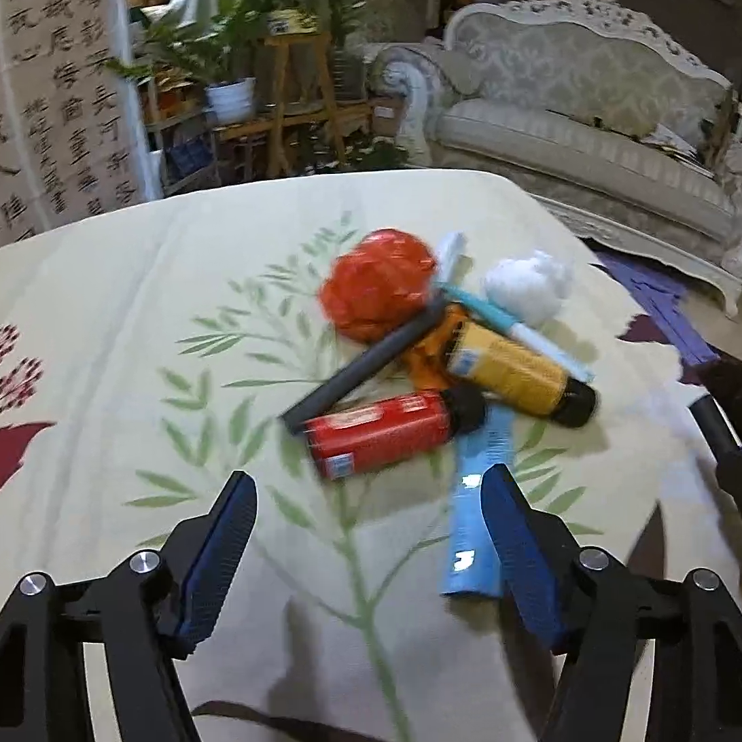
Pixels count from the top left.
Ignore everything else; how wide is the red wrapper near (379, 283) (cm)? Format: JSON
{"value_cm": 4.0}
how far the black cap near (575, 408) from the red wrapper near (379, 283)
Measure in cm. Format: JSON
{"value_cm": 10.1}
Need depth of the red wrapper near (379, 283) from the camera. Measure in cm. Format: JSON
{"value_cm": 17.9}
